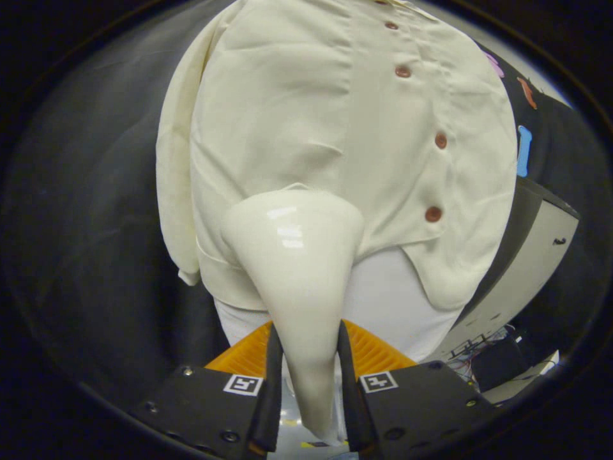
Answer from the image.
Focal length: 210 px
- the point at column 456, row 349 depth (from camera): 46.1 centimeters.
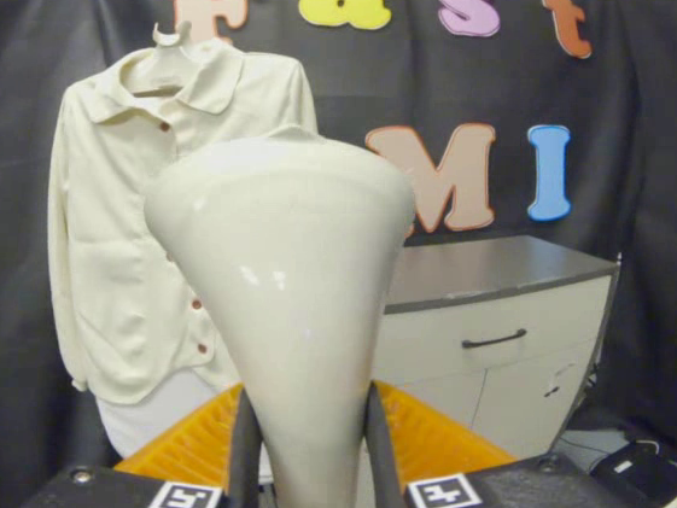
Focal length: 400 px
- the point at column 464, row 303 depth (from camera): 55.2 centimeters.
